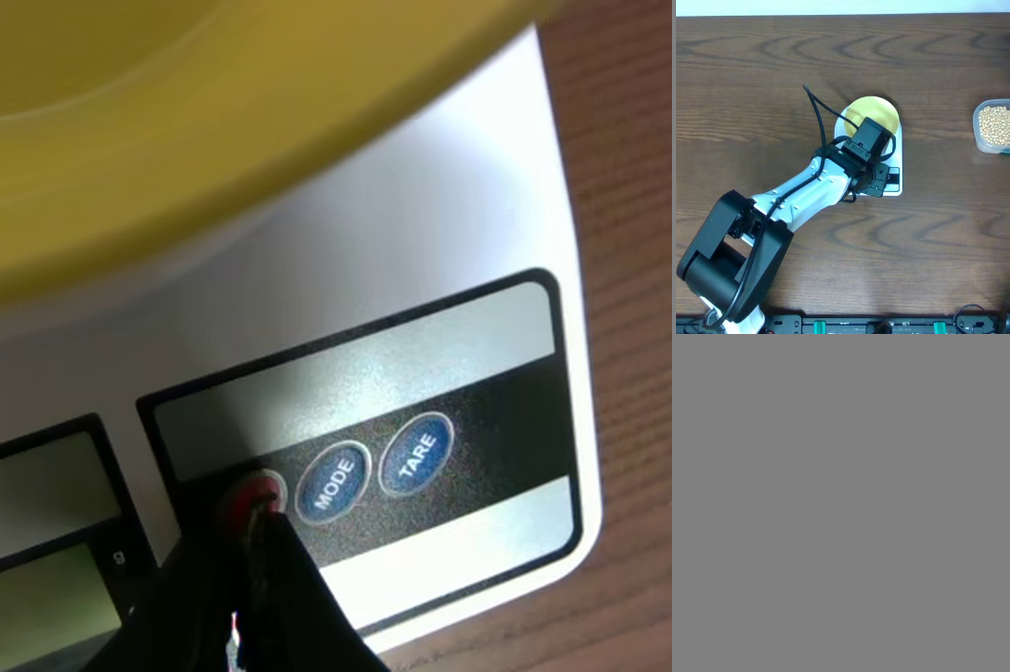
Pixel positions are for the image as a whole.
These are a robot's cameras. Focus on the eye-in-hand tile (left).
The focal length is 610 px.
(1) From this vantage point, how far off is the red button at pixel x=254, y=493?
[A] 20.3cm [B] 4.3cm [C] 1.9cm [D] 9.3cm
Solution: [D] 9.3cm
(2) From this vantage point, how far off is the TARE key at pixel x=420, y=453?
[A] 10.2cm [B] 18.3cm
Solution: [A] 10.2cm
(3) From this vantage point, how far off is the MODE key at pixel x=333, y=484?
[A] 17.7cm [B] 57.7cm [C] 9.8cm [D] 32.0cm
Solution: [C] 9.8cm
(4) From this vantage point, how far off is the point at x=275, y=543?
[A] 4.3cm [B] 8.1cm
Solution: [B] 8.1cm
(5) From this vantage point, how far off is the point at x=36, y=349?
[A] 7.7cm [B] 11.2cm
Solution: [A] 7.7cm
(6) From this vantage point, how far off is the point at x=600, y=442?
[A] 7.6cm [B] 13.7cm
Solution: [B] 13.7cm
